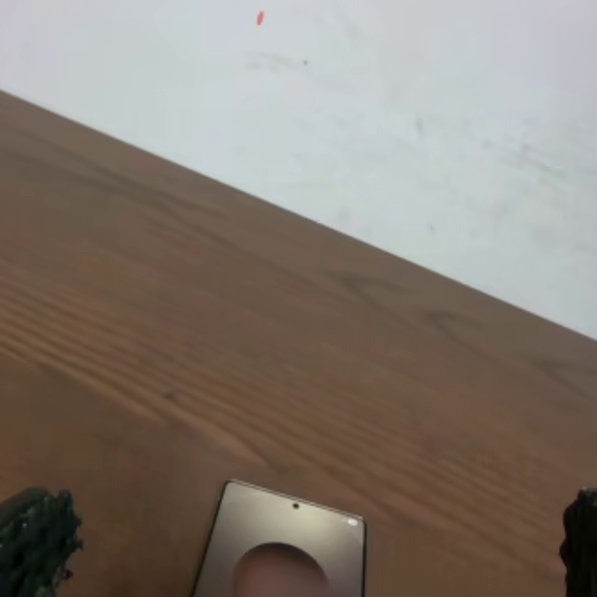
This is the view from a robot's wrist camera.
> How far left or right of the fingertips is the phone?
Seen from the wrist camera, the phone is offset from the fingertips by 1.9 centimeters to the left.
> Looking at the wrist camera feed, what's the up/down separation between the phone and the gripper's pointing line?
In the gripper frame, the phone's up/down displacement from the approach line is 15.3 centimeters down.
> How far does the arm still need to advance before the fingertips are even with the phone?
The fingertips would come level with the phone after a forward move of 11.0 centimeters.
